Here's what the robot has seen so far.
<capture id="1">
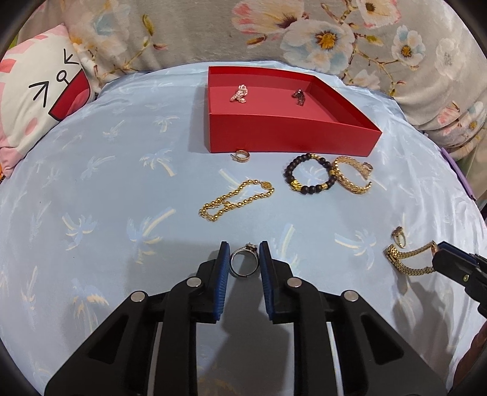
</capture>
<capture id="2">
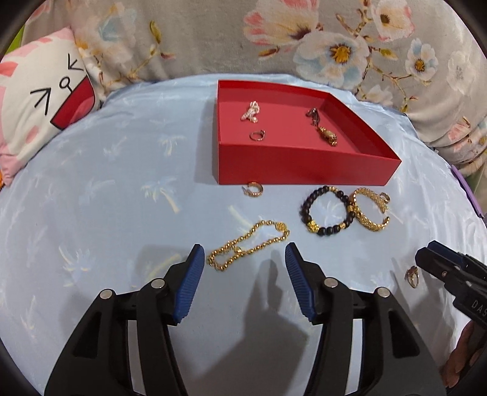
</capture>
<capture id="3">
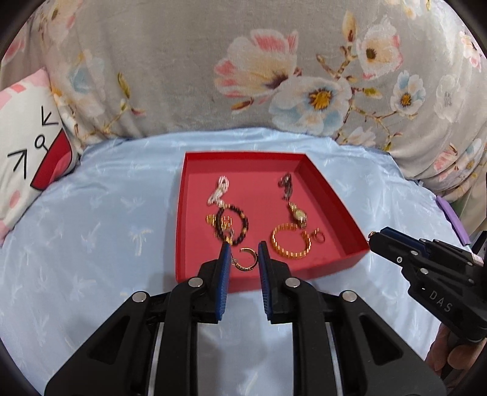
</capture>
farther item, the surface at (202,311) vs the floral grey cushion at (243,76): The floral grey cushion at (243,76).
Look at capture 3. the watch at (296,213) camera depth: 0.29 metres.
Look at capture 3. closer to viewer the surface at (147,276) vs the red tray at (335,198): The surface at (147,276).
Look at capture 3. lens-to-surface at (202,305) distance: 0.07 metres.
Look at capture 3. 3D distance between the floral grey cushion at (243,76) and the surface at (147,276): 0.41 metres.
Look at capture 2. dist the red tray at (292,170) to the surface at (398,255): 0.15 metres.
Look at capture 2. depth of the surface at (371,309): 0.06 metres.
